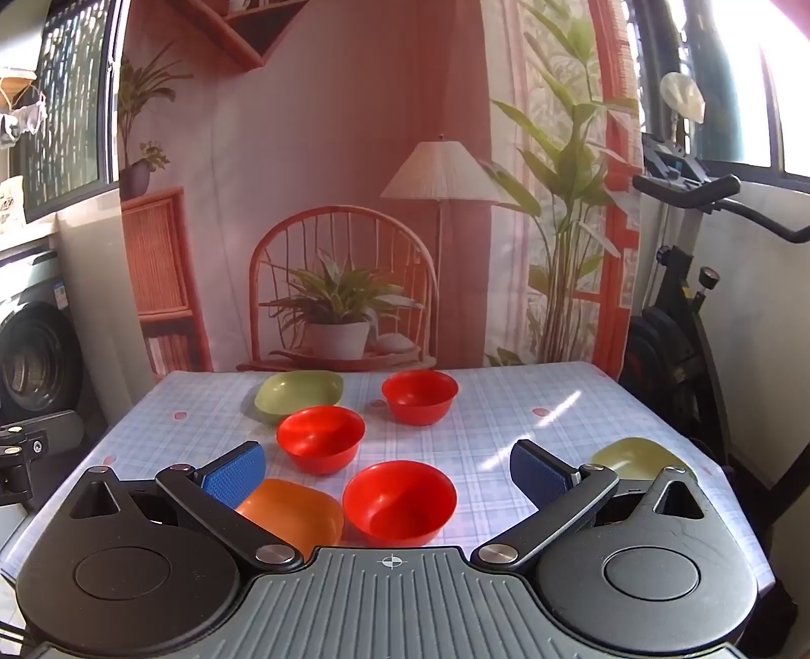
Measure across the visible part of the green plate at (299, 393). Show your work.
Actual span ≈ 16.3 cm
Edge pixels: (255, 405), (342, 377)
Span in pixels = √((342 - 255)² + (405 - 377)²) = 91 px
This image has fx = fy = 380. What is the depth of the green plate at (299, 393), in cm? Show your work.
Depth = focal length · actual span / span in pixels = 380 · 16.3 / 91 = 68.1 cm
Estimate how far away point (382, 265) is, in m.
0.786
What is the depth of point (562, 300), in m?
0.817
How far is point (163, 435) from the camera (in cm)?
54.5
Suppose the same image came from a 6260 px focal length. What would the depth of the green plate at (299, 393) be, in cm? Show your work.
Depth = focal length · actual span / span in pixels = 6260 · 16.3 / 91 = 1121.3 cm
